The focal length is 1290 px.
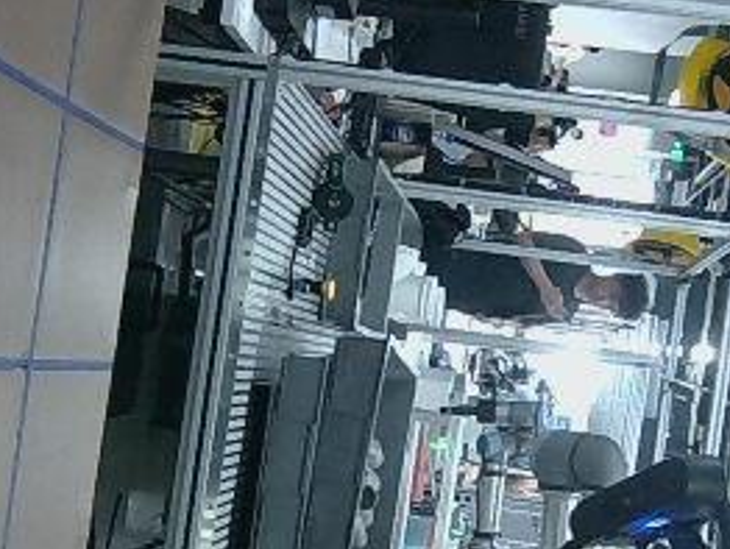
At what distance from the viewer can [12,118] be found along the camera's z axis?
146.6 centimetres

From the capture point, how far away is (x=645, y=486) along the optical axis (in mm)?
414

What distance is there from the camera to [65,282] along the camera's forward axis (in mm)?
1739

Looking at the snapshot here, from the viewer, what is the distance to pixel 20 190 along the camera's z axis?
1519 mm

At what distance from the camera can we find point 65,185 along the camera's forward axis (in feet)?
5.515

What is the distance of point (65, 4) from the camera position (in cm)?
158.2

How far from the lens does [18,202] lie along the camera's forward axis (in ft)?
4.970
